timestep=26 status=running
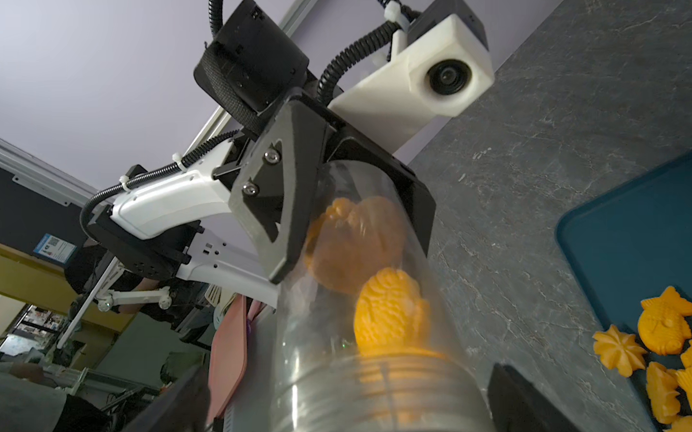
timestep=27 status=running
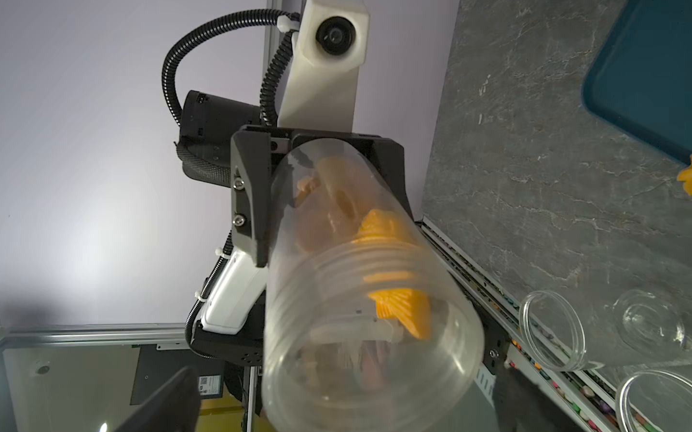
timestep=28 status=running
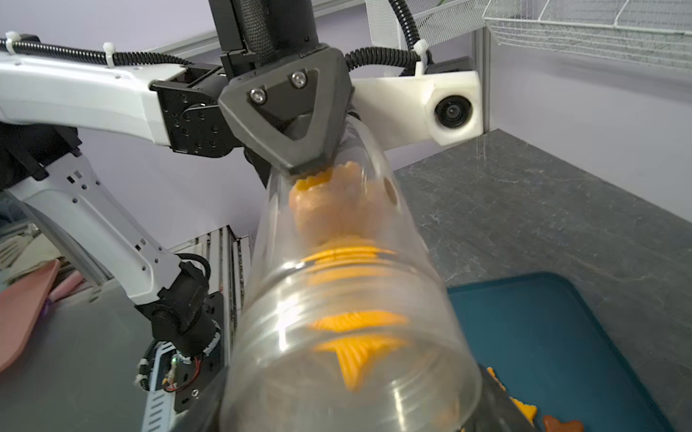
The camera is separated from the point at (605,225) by 0.544m.
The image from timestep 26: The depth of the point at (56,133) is 0.610m.
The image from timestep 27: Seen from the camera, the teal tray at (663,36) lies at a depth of 0.306m.
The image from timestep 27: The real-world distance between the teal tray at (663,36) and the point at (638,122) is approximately 0.076m.
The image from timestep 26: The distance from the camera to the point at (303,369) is 0.086m.
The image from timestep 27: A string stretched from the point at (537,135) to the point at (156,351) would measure 0.996m.
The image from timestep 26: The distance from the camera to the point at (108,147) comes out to 0.642m.
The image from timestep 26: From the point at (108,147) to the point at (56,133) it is 0.084m.
